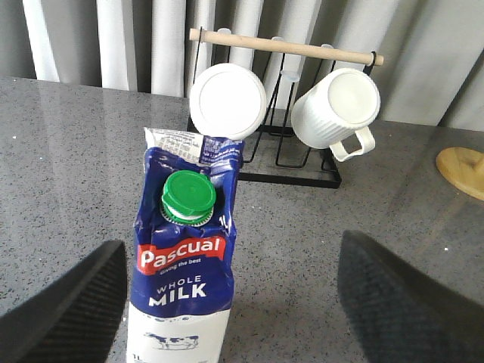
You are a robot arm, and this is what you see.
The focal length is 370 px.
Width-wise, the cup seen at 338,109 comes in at 4 in.
